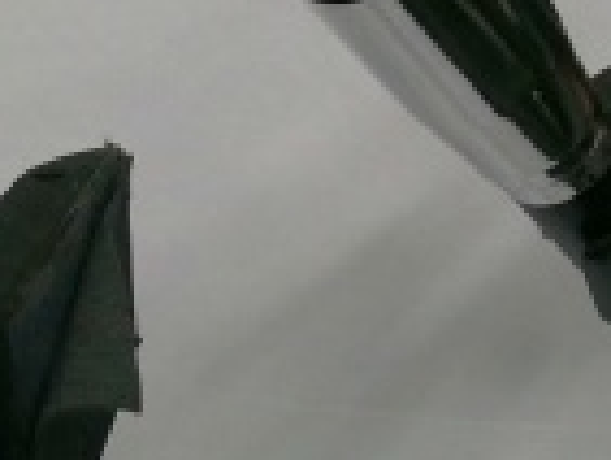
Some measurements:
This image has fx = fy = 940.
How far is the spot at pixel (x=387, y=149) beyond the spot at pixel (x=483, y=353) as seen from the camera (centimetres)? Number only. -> 4.4
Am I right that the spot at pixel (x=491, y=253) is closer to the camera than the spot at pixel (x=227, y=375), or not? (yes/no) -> no
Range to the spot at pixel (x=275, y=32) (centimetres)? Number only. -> 31.9
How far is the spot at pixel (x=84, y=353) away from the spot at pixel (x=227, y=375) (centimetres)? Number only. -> 14.1
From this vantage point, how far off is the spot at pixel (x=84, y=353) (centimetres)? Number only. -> 8.7
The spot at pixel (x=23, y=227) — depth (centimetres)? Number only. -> 8.3
